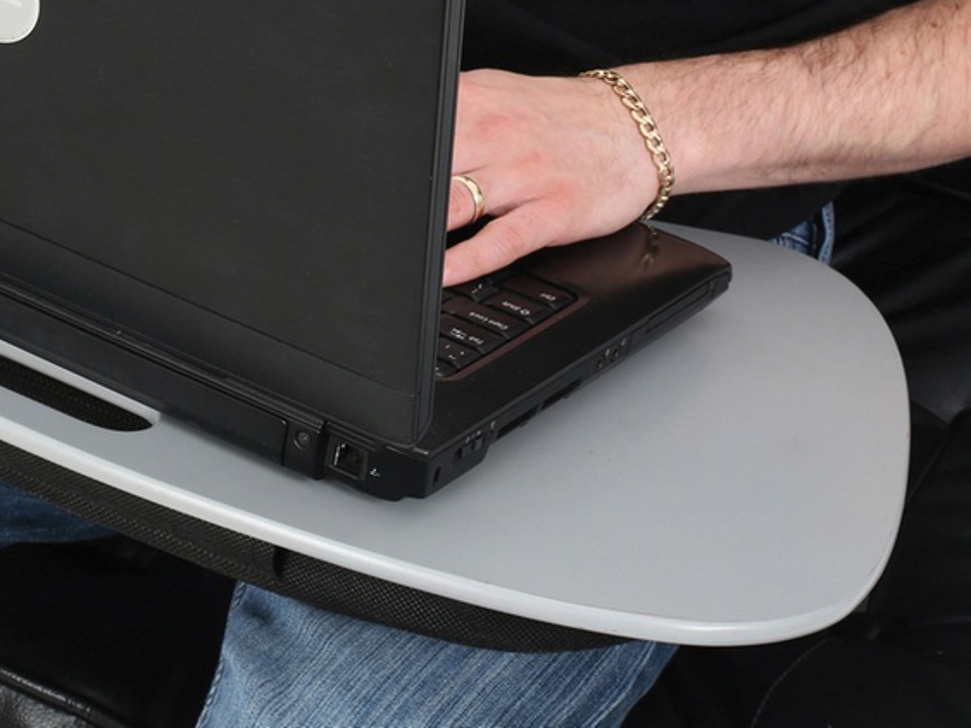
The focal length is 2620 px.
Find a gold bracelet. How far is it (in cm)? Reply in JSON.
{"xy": [645, 133], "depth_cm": 111.7}
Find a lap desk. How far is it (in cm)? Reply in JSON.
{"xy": [525, 535], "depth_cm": 92.0}
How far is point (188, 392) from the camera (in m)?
0.937
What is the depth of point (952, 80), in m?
1.186
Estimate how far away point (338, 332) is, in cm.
87.8
